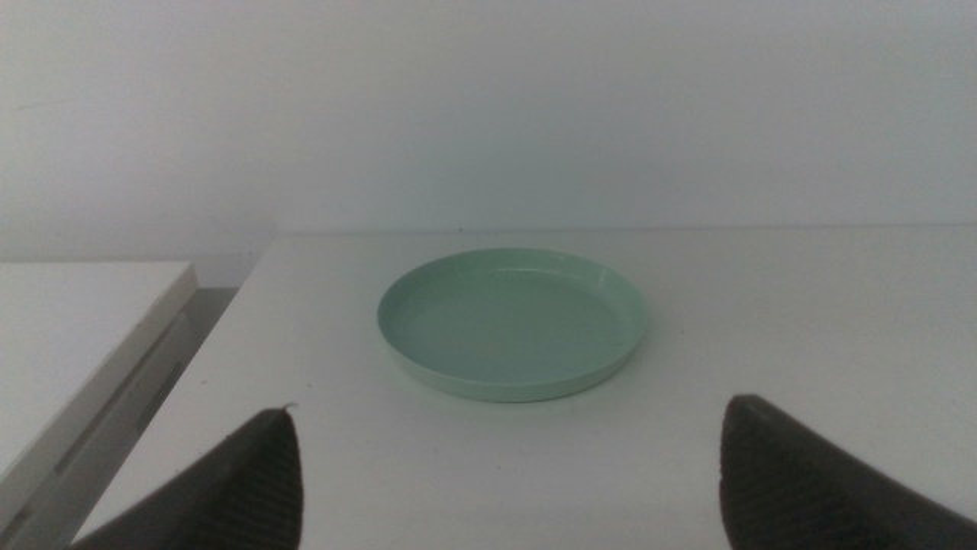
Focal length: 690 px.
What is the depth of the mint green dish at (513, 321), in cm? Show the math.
Real size: about 17.8 cm
Edge pixels: (379, 325), (644, 325)
Size in pixels = 644 - 379 = 265 px
Distance = focal length * real size / size in pixels = 690 * 17.8 / 265 = 46.3 cm
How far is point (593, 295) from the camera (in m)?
0.513
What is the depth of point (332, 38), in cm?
55.6
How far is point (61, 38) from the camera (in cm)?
55.5
